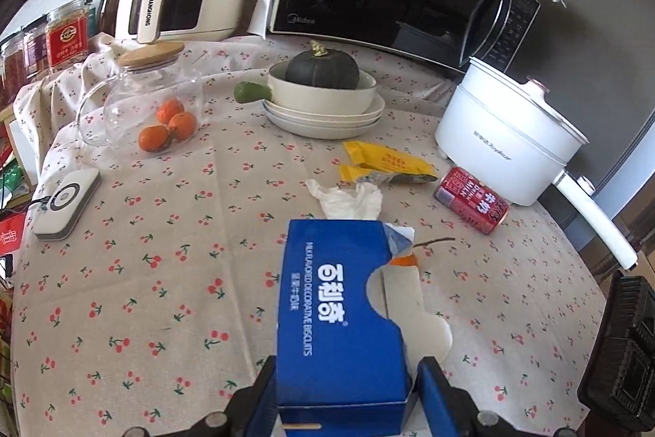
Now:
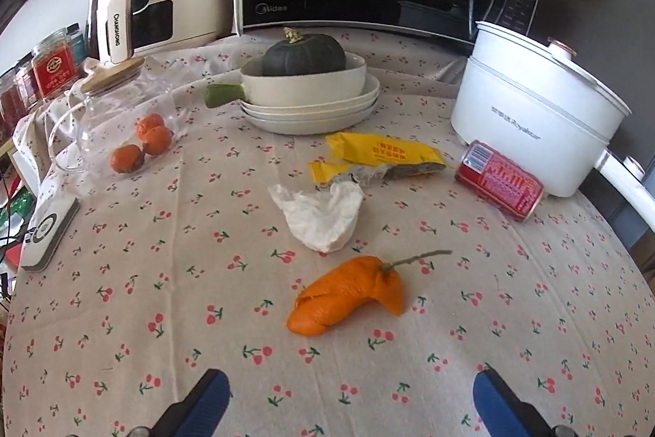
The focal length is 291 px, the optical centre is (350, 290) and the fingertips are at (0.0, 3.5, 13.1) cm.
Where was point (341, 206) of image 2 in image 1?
[367, 202]
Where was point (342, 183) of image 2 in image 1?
[364, 184]
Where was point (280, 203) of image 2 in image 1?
[320, 194]
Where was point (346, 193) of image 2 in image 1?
[369, 191]
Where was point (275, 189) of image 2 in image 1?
[310, 182]
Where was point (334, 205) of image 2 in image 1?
[361, 200]
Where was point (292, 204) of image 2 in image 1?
[332, 196]
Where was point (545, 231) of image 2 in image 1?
[509, 231]
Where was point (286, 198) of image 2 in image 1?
[322, 191]
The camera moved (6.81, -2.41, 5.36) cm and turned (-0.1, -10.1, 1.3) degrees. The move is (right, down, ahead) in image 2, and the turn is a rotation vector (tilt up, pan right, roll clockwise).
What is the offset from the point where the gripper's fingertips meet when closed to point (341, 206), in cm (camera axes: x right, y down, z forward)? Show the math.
Match in image 1: (367, 202)
Lens distortion: small
Without the rotation = (367, 202) rotated by (0.1, 10.1, -1.3) degrees = (417, 198)
Shift in x = 417 - 341 = 76 px
Pixels from centre = 417 - 350 = 67 px
Depth = (focal length × move right - pixels from centre × move ahead) / shift = (291 × 6.81 - 67 × 5.36) / 76 = (1981.71 - 359.12) / 76 = 1622.59 / 76 = 21.3 cm
Right of the camera ≈ -0.7 cm
Down from the camera ≈ -6.3 cm
From the fingertips = (right, down, depth) - fingertips = (-0.7, -6.3, 21.3) - (0.0, 3.5, 13.1) = (-0.7, -9.8, 8.2) cm
Would closing now pinch that exact spot? no
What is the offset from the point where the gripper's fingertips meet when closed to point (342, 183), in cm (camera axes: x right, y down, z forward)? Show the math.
Match in image 1: (364, 184)
Lens distortion: small
Without the rotation = (364, 184) rotated by (0.1, 10.1, -1.3) degrees = (414, 180)
Shift in x = 414 - 342 = 72 px
Pixels from centre = 414 - 350 = 64 px
Depth = (focal length × move right - pixels from centre × move ahead) / shift = (291 × 6.81 - 64 × 5.36) / 72 = (1981.71 - 343.04) / 72 = 1638.67 / 72 = 22.8 cm
Right of the camera ≈ -0.6 cm
Down from the camera ≈ -8.8 cm
From the fingertips = (right, down, depth) - fingertips = (-0.6, -8.8, 22.8) - (0.0, 3.5, 13.1) = (-0.6, -12.3, 9.7) cm
Would closing now pinch that exact spot? no
